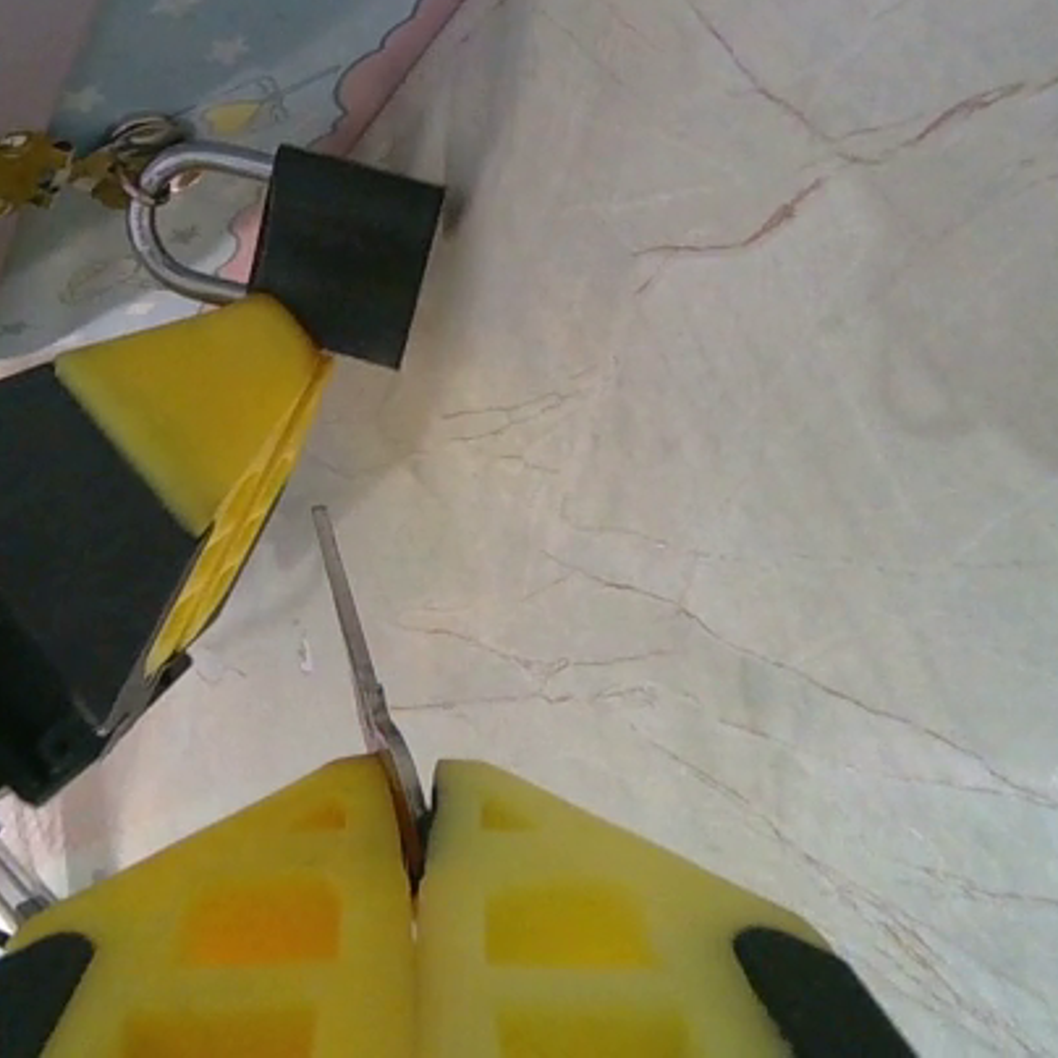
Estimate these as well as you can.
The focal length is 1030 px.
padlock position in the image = [346, 263]
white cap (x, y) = No white cap in view.
